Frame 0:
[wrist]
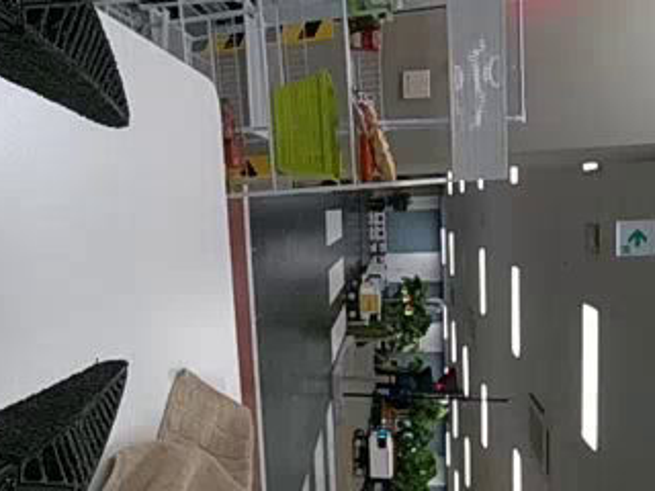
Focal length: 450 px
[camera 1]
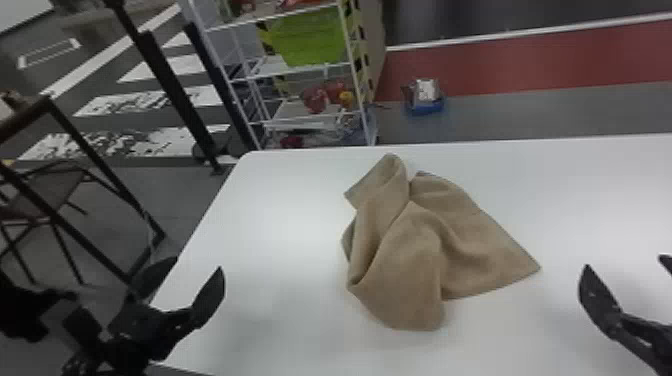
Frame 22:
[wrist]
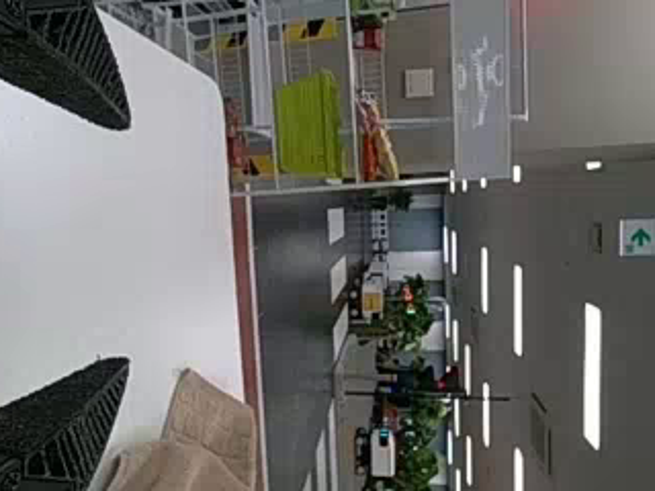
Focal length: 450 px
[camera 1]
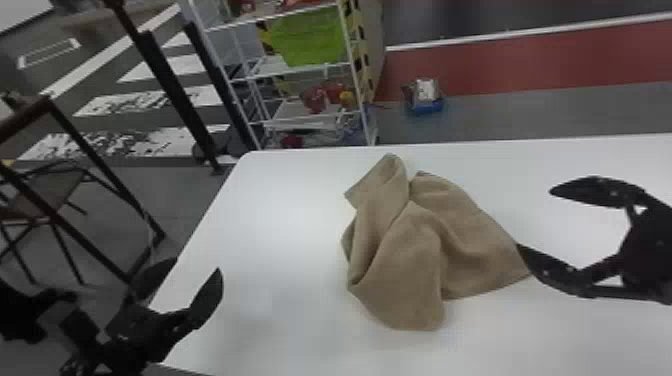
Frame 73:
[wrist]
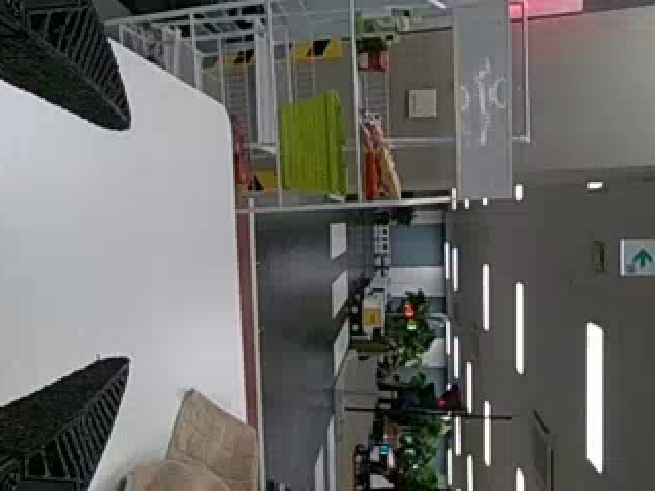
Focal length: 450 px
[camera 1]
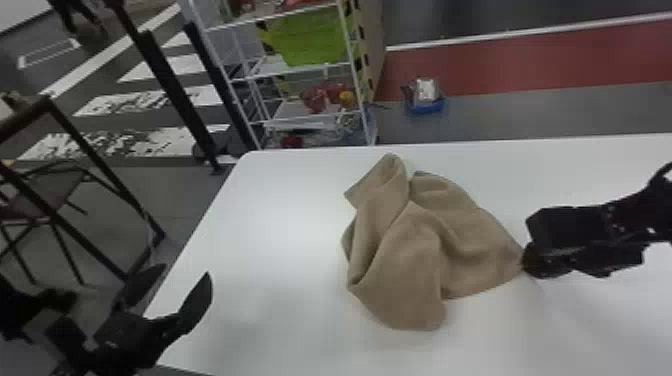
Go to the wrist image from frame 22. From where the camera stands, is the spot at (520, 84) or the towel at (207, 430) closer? the towel at (207, 430)
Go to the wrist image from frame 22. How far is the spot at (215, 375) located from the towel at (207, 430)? 9.2 cm
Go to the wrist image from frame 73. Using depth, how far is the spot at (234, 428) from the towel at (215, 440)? 3.0 cm
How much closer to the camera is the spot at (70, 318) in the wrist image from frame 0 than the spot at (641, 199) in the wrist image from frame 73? 284.4 cm
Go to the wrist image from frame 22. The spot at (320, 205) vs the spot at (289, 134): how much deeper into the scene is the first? 464.1 cm
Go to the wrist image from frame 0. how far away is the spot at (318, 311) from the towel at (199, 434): 544.9 cm
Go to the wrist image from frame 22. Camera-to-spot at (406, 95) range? 208.2 cm
